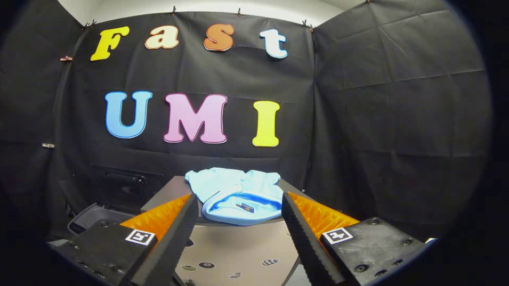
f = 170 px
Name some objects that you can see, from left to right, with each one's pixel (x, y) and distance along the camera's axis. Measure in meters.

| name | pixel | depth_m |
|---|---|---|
| blue letter U | [114, 100] | 0.857 |
| pink letter M | [209, 114] | 0.967 |
| light blue cloth | [232, 196] | 0.334 |
| yellow letter I | [266, 110] | 1.021 |

